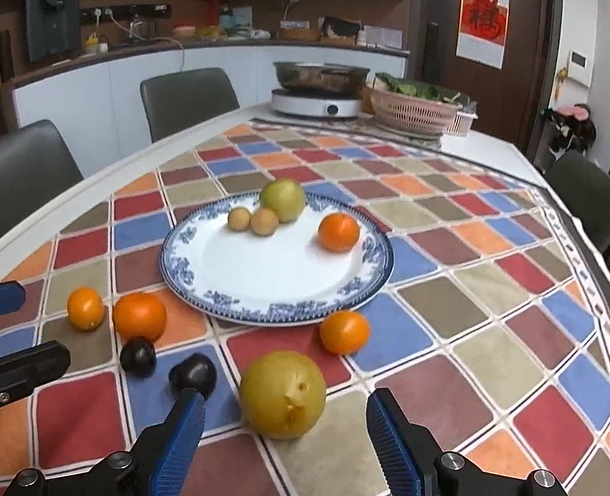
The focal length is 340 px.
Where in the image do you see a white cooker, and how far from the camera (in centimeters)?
(316, 92), 81.6 centimeters

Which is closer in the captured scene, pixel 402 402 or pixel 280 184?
pixel 402 402

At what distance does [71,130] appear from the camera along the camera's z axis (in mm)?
876

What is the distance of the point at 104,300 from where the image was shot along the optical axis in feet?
0.85

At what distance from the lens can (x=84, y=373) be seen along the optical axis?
195 mm

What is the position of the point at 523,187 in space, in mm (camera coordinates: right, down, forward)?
(469, -149, 613)

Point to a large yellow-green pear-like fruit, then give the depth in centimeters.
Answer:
(283,395), 15.3 centimeters

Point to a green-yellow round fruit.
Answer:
[282, 199]

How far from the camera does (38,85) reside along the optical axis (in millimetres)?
697

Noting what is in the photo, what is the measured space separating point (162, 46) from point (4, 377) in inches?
58.24

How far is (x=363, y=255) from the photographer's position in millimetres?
320

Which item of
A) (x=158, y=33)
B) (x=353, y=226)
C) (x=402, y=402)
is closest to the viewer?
(x=402, y=402)

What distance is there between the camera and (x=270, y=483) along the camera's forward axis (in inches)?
5.88

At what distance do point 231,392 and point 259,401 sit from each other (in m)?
0.05

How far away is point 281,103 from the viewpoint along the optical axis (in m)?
0.83

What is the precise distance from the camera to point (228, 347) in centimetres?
22.9

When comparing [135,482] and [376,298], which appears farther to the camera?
[376,298]

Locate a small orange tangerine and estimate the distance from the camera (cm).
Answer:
(338, 232), 31.7 cm

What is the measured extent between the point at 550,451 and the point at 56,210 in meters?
0.64

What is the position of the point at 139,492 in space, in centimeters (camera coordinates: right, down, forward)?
(-4.0, 5.7, 5.8)

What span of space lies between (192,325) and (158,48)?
1.37 m

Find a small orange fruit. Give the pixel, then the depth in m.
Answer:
(345, 331), 0.219 m
